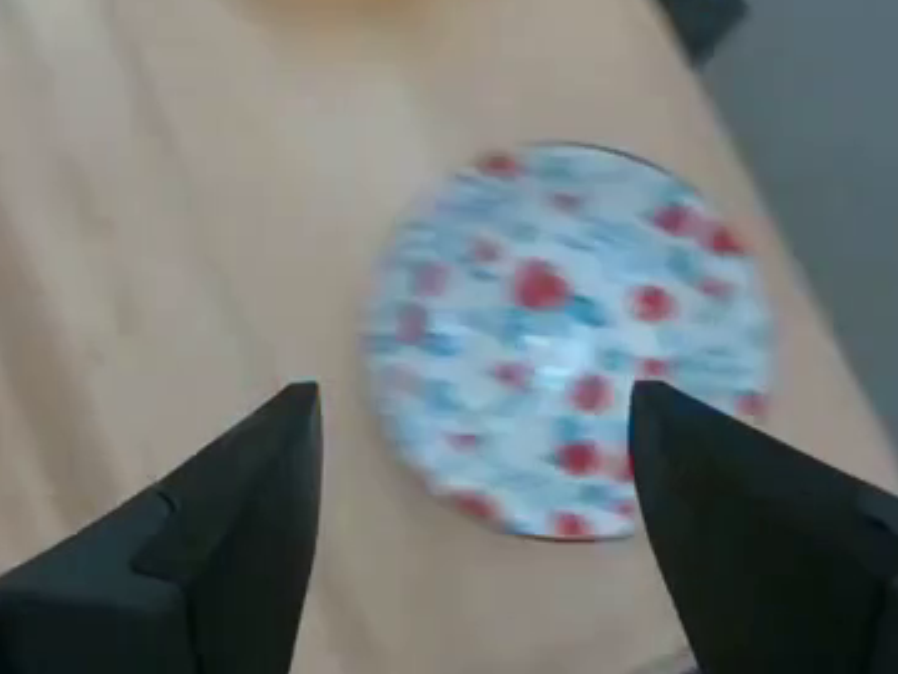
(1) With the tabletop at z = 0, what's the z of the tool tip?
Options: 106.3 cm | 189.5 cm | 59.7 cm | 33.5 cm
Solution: 33.5 cm
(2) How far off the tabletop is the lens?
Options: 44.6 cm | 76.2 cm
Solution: 44.6 cm
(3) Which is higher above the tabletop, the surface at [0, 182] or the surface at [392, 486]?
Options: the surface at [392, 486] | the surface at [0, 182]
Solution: the surface at [392, 486]
